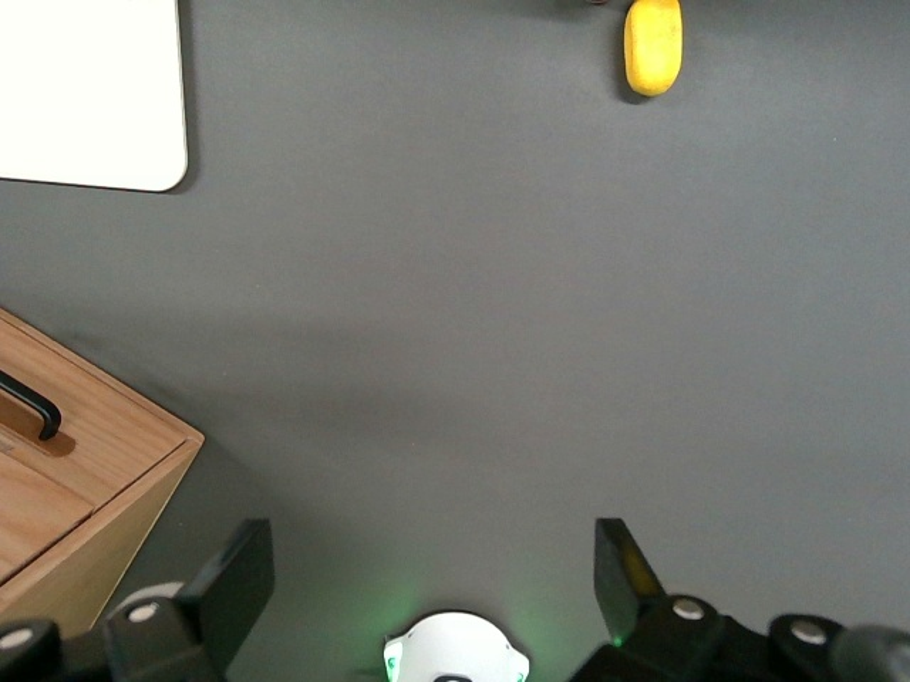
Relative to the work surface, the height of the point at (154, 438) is 4.4 centimetres.
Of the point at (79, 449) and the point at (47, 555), the point at (47, 555) is higher.
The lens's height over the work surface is 56.4 centimetres.
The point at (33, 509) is 18.8 centimetres above the work surface.
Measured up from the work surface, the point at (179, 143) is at 0.0 centimetres.
